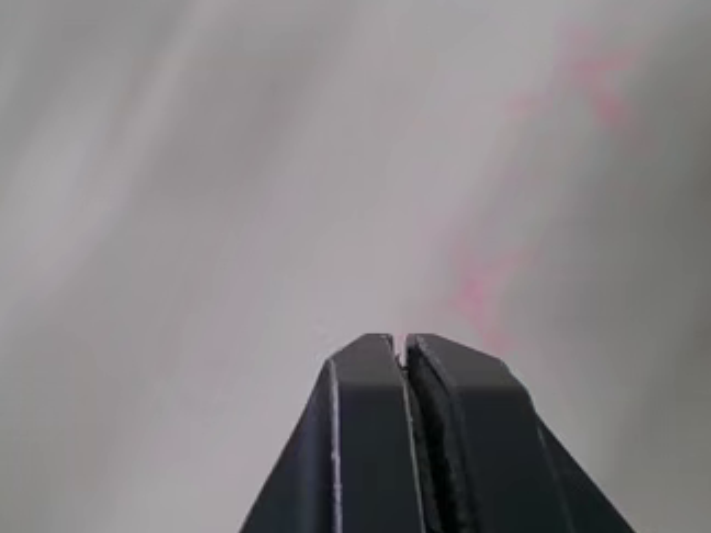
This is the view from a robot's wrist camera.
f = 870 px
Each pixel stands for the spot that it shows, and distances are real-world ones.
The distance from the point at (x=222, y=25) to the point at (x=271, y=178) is 6 cm.
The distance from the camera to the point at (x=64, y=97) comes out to 27 cm.
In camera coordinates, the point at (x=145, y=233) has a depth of 23 cm.
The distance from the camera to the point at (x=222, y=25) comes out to 24 cm.
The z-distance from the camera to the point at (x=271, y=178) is 21 cm.
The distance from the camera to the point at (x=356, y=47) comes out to 21 cm.
